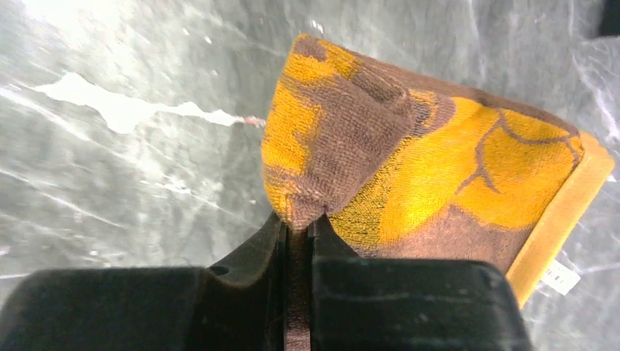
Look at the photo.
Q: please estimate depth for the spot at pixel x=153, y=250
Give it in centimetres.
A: 15.1 centimetres
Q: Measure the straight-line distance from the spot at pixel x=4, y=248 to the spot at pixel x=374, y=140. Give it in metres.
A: 0.159 metres
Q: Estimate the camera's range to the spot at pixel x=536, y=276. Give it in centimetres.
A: 19.1 centimetres
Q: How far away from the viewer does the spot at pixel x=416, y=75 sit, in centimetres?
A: 16.2 centimetres
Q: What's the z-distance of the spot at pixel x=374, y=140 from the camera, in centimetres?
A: 11.6 centimetres
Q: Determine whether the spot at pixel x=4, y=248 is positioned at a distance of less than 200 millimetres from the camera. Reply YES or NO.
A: YES
